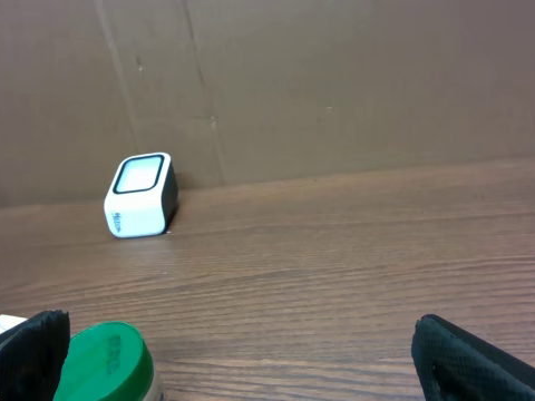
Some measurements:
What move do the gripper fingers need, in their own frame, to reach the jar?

Estimate: 8.2 centimetres left, 11.4 centimetres down and 8.4 centimetres forward.

